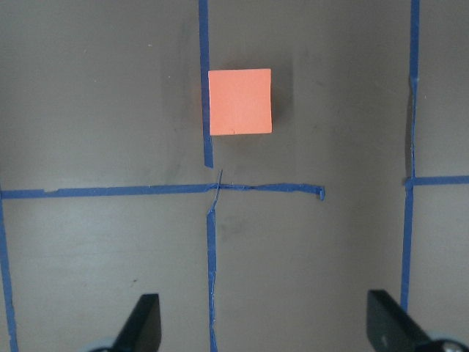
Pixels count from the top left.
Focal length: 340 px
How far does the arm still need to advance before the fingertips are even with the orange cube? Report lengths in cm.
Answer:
17.8 centimeters
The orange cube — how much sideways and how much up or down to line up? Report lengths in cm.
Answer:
1.0 centimeters left, 12.1 centimeters up
